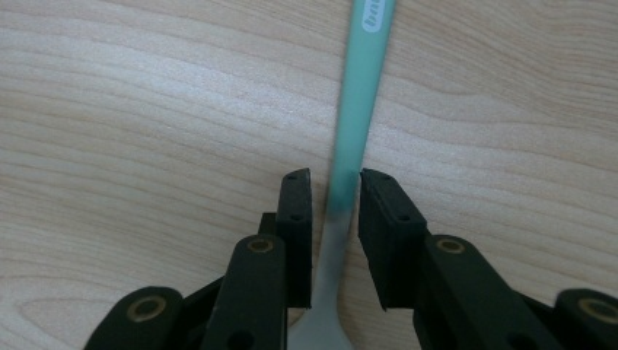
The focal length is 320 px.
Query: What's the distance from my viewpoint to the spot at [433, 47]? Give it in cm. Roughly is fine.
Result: About 12 cm.
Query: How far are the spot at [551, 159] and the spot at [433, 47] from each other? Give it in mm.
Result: I get 62 mm.
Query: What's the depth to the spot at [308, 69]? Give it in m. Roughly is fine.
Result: 0.12 m.
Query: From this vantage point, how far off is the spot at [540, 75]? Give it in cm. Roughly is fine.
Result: The camera is 12 cm from the spot at [540, 75].
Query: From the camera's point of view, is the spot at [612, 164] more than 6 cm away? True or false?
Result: True.
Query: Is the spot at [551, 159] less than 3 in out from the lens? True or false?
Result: False.
